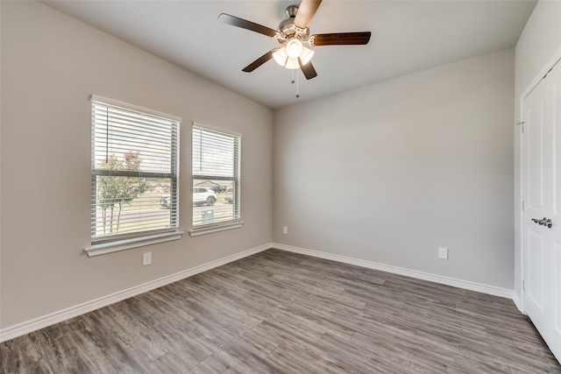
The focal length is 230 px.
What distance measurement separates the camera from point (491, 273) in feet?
8.11

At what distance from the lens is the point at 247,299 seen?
237 centimetres

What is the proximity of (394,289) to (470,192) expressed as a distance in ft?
4.63

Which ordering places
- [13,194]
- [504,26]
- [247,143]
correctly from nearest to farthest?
[13,194]
[504,26]
[247,143]

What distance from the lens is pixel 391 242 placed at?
3.10 meters

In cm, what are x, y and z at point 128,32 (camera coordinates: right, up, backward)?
(-149, 151, -221)

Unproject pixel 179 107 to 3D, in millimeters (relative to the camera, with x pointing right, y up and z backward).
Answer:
(-1265, 997, -2818)

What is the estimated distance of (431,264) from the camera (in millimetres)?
2818

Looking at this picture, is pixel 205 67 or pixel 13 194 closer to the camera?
pixel 13 194

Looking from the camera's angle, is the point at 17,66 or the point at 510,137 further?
the point at 510,137

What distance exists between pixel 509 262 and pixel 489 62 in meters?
2.17

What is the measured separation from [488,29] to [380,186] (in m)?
1.89

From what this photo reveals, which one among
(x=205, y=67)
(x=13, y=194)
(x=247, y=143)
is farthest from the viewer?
(x=247, y=143)

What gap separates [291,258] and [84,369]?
2648mm

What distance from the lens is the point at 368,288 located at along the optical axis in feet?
8.59

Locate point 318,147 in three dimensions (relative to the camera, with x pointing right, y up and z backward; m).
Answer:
(0.64, 0.66, -3.79)

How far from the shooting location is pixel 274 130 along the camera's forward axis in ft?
14.2

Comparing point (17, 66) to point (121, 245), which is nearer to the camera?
point (17, 66)

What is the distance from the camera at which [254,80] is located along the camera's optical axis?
3.14 meters

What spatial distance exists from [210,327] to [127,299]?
1085mm

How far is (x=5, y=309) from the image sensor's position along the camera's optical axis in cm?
171

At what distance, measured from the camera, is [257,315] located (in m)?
2.06

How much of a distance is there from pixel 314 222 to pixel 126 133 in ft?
9.43
